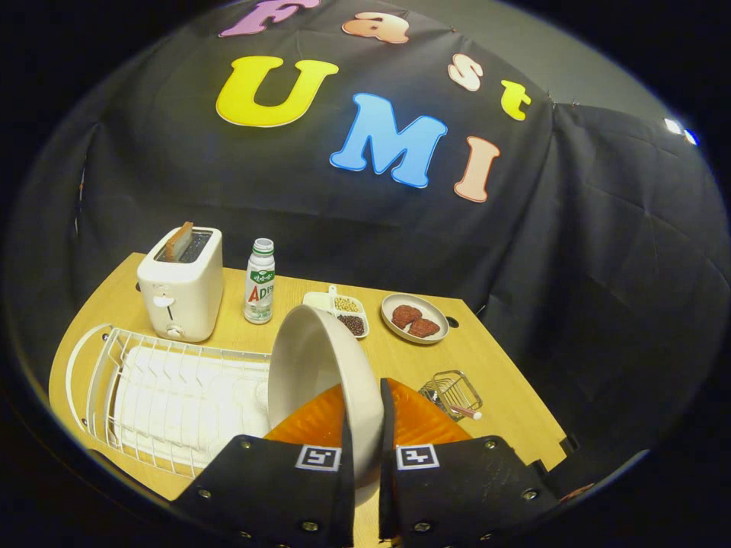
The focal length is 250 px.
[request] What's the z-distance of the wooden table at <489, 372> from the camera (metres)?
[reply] I'd say 0.500 m.
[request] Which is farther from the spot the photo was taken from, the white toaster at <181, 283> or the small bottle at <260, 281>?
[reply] That's the small bottle.
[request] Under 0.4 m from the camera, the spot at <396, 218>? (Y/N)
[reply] N
